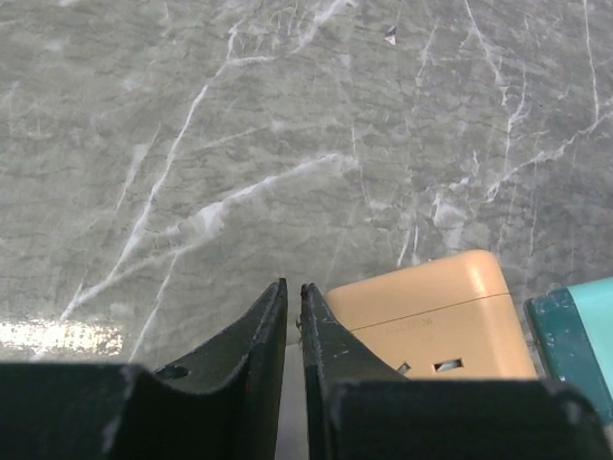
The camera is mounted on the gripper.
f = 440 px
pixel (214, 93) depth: 0.231 meters
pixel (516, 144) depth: 0.306 meters
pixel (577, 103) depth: 0.358 meters
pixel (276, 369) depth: 0.109 meters
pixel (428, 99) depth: 0.289 meters
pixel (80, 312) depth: 0.169 meters
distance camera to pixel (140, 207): 0.193 meters
